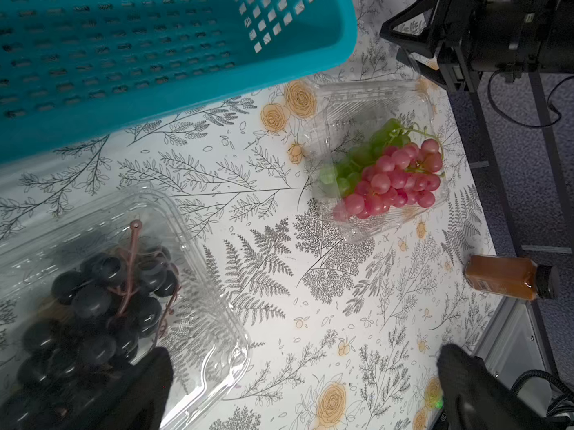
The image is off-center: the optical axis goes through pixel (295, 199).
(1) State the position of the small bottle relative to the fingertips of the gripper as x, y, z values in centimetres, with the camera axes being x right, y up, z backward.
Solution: (29.8, -4.9, -29.1)
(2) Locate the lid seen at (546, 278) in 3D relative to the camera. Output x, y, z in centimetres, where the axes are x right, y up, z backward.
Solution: (32.2, -9.5, -36.1)
